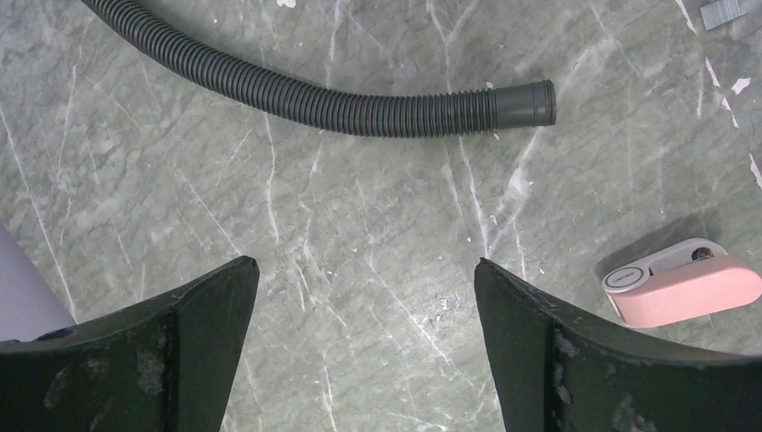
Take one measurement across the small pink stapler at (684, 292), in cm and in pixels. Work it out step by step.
Real size: about 4.3 cm
Opposite edges: (673, 246), (691, 318)
Size in the image = sqrt((691 - 673)^2 + (318 - 246)^2) = 74 px
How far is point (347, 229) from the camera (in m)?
0.272
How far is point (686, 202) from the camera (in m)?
0.223
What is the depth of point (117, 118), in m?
0.288
